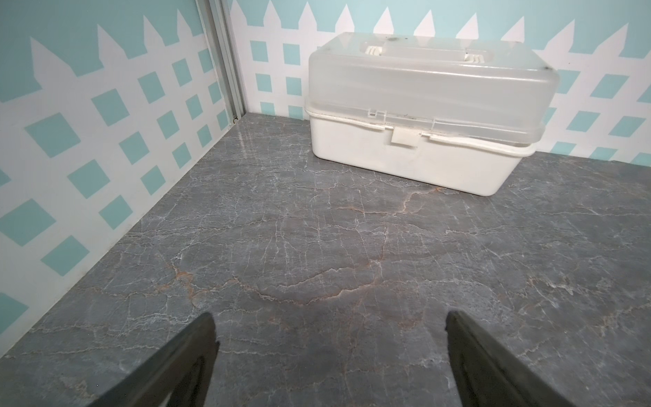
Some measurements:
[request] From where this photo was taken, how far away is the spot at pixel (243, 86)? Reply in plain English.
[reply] From the viewpoint of this photo, the spot at pixel (243, 86) is 44.5 centimeters away.
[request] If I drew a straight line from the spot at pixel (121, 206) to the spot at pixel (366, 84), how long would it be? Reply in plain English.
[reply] Measured in 3D, the distance from the spot at pixel (121, 206) to the spot at pixel (366, 84) is 32.5 centimeters.
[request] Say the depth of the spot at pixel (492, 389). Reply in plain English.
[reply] The distance between the lens and the spot at pixel (492, 389) is 6.8 centimeters.
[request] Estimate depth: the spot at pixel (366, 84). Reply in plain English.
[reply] Seen from the camera, the spot at pixel (366, 84) lies at a depth of 25.0 centimeters.
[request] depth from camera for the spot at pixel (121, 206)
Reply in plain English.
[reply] The estimated depth of the spot at pixel (121, 206) from the camera is 29.2 centimeters.
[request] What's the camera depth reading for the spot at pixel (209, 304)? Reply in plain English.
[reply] The spot at pixel (209, 304) appears at a camera distance of 20.2 centimeters.
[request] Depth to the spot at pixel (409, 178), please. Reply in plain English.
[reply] From the viewpoint of this photo, the spot at pixel (409, 178) is 30.8 centimeters away.
